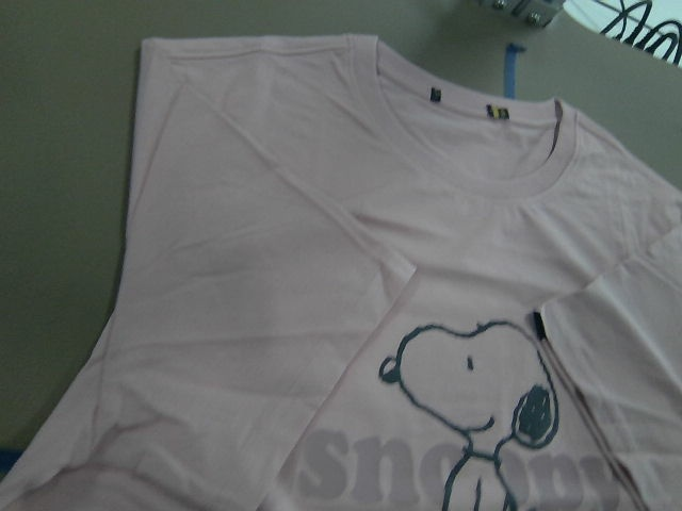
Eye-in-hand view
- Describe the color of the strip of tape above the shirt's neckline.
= Blue
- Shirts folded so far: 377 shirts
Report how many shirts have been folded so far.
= So far, 377 shirts have been folded.
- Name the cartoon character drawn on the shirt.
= The drawing shows Snoopy.
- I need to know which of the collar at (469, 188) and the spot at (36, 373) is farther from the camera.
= collar at (469, 188)
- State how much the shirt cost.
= Can't tell from the photo.
